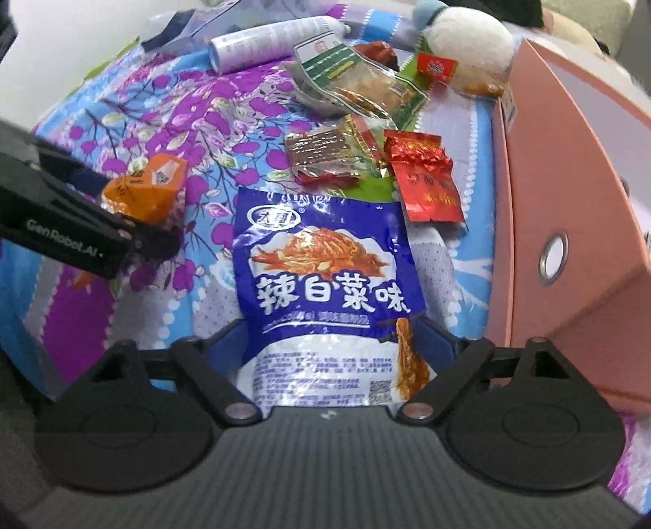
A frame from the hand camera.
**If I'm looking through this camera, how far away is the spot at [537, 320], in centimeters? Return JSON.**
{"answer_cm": 10.8}

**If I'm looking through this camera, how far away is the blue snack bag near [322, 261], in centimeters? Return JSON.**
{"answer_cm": 17.1}

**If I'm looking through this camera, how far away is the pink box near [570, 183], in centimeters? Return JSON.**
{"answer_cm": 10.6}

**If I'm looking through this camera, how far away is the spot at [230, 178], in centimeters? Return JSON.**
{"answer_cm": 21.0}

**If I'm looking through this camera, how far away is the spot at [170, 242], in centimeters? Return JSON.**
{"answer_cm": 16.3}

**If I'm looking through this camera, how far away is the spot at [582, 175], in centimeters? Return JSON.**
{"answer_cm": 9.5}

